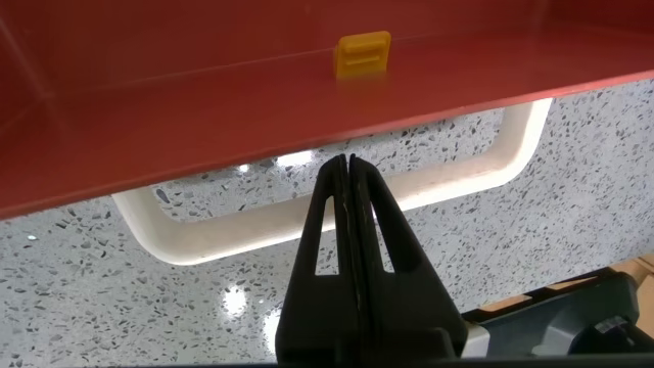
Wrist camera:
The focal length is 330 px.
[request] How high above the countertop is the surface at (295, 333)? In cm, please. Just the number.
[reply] 8.8
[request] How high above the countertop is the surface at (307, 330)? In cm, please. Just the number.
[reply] 8.9
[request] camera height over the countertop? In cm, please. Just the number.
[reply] 12.8
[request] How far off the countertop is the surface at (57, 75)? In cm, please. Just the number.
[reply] 0.0
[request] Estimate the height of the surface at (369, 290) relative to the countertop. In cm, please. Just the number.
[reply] 8.4
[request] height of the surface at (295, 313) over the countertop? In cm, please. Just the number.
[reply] 8.4
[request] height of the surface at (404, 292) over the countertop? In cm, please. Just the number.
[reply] 8.7
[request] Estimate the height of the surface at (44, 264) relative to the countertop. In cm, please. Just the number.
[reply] 0.0
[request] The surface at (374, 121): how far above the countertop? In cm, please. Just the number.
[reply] 5.9
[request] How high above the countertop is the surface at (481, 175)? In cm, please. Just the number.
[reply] 2.7
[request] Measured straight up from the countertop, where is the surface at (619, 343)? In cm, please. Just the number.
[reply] 1.7
